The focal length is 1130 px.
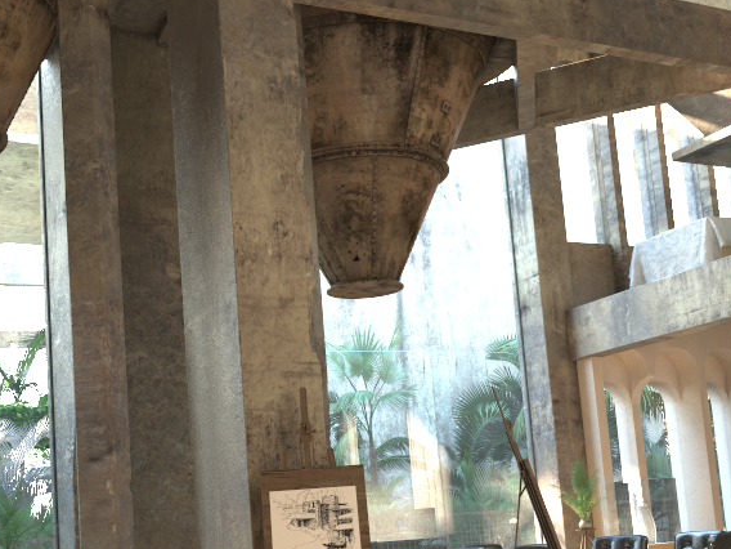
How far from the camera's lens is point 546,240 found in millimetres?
16294

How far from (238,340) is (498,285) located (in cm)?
5263

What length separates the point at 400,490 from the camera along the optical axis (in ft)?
184

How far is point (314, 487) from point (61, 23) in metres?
4.67

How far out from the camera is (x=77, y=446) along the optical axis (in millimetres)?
8781

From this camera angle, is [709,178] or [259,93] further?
[709,178]

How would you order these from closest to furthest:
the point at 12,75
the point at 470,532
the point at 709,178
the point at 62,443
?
the point at 12,75 → the point at 62,443 → the point at 709,178 → the point at 470,532

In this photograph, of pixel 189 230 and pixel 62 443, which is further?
pixel 62 443

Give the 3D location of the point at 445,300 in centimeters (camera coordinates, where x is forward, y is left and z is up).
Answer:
(5759, -405, -137)

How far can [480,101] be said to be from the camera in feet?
45.9

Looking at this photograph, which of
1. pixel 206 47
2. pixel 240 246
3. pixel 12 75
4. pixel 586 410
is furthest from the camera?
pixel 586 410

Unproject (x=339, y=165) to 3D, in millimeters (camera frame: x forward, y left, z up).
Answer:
(11516, 271, 1080)

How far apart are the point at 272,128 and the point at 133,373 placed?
12.3 feet

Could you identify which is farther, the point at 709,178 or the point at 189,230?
the point at 709,178

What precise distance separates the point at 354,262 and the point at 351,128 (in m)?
1.35

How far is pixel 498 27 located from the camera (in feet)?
36.0

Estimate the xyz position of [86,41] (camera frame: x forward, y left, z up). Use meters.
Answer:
(9.49, 2.31, 1.91)

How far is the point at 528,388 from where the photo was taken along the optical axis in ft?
53.0

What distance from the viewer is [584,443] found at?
15.8 metres

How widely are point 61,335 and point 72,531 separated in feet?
6.56

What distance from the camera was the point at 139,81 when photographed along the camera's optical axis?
1194 cm

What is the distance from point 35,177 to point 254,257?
43.8 meters

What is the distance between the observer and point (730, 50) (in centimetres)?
1246
